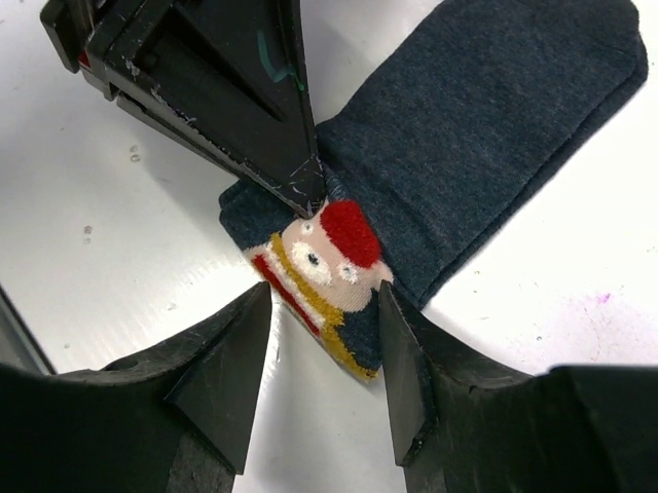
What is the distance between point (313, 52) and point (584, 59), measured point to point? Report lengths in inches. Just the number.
4.7
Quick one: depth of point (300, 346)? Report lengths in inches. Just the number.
6.3
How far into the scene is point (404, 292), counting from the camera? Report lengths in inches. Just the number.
6.2
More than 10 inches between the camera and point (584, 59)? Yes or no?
No.
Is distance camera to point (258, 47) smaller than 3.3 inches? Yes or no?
No.
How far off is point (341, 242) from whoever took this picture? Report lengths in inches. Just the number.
6.0
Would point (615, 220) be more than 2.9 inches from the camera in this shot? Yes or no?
Yes.
